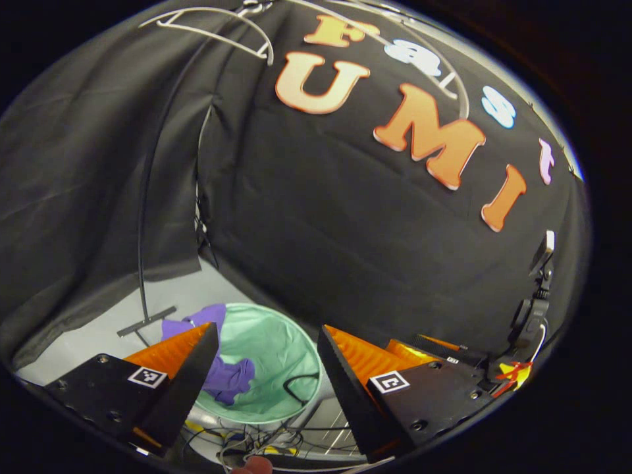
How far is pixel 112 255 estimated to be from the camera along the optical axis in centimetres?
56.2

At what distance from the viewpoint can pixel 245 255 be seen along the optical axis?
3.543 feet

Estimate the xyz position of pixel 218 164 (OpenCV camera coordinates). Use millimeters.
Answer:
(-443, -395, 864)

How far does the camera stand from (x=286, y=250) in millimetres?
1012

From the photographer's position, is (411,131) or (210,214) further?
(210,214)

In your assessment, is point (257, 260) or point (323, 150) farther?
point (257, 260)

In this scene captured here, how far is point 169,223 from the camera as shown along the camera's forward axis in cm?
79.9

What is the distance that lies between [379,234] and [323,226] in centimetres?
24.6

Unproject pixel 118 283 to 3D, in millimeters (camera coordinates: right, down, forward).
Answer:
(-903, 252, 632)

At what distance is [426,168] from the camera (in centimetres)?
70.8

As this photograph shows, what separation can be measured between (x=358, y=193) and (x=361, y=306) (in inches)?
25.31

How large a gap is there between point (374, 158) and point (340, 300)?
78.4 centimetres

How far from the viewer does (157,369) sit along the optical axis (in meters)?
0.06

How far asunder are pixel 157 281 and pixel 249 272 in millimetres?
525

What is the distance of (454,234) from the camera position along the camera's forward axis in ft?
2.54

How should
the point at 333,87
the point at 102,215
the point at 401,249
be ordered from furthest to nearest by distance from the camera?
1. the point at 401,249
2. the point at 333,87
3. the point at 102,215

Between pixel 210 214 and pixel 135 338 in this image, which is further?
pixel 210 214

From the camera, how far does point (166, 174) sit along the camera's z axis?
26.08 inches

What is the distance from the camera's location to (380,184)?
30.85 inches

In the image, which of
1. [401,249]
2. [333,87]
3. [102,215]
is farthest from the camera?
[401,249]

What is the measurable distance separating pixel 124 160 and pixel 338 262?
39.63 inches

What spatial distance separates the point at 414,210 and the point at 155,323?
123.7 cm

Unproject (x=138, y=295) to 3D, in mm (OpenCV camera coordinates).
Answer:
(-842, 330, 714)
